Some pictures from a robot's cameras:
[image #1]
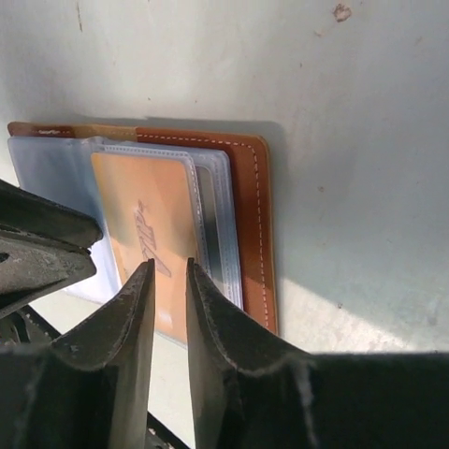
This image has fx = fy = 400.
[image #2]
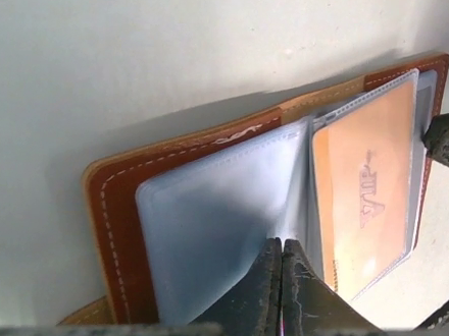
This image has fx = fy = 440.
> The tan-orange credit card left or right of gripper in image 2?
right
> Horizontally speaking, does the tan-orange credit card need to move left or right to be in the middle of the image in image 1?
right
